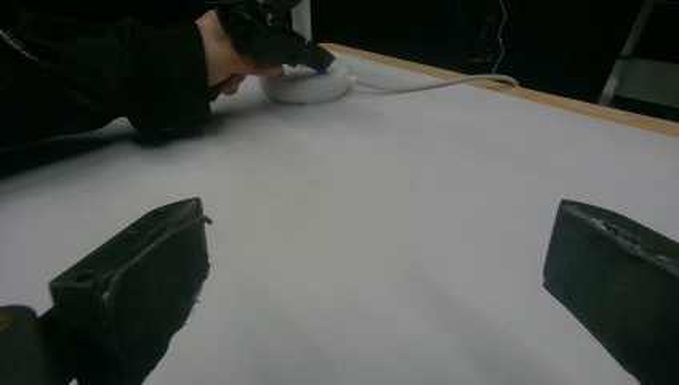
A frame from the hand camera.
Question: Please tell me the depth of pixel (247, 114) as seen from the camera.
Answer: 39.8 cm

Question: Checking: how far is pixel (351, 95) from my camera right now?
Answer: 44.0 cm

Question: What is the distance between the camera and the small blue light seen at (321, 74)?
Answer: 40.8 cm

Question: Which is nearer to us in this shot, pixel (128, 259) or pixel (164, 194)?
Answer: Pixel (128, 259)

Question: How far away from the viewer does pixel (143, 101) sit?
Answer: 31.7 cm

